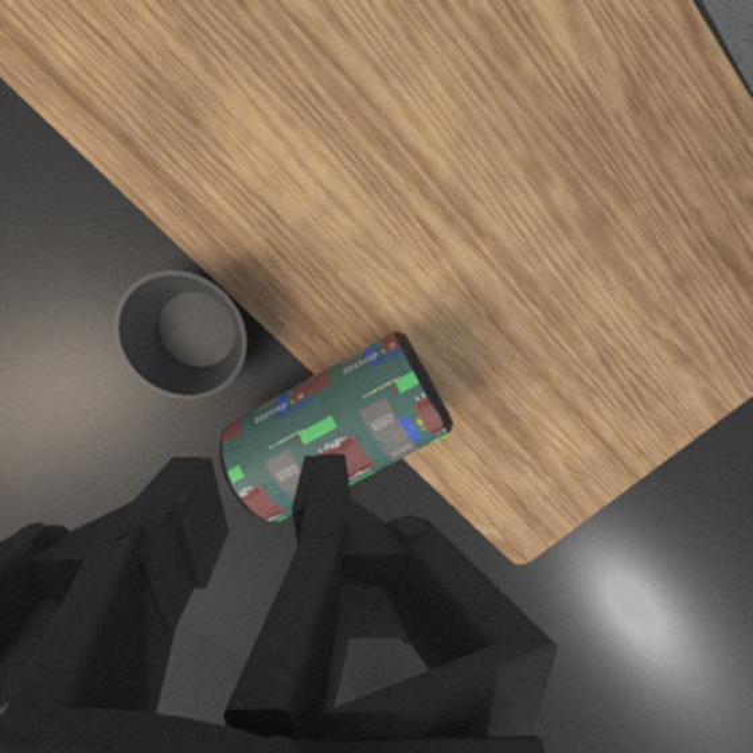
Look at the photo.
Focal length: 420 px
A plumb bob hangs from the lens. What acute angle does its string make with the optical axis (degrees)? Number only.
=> 16
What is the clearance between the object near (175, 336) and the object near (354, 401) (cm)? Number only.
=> 1.9
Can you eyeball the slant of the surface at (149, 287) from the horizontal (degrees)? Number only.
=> 64
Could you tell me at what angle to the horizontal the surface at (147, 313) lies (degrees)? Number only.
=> 64
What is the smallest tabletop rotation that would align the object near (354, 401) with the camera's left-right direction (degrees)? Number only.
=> 29
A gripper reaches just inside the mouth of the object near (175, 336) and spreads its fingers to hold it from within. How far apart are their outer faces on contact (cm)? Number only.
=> 6.9
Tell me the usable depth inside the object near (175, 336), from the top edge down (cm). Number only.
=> 2.4
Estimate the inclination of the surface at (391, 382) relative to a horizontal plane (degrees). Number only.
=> 30
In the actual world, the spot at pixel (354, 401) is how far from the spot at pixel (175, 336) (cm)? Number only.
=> 12.9
